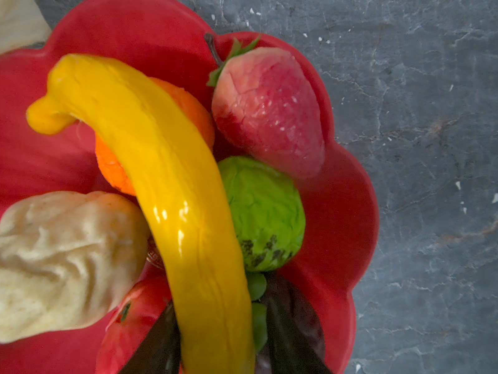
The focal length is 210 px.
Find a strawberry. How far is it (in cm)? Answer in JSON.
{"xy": [266, 110], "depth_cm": 9.5}
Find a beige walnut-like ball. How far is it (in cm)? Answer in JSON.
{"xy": [47, 262], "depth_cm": 8.4}
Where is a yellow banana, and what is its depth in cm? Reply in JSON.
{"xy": [167, 194], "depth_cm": 6.8}
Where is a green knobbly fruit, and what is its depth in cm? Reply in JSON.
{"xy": [263, 213], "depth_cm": 10.3}
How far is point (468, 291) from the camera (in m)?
0.207
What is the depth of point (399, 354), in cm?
19.9
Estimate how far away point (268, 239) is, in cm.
10.2
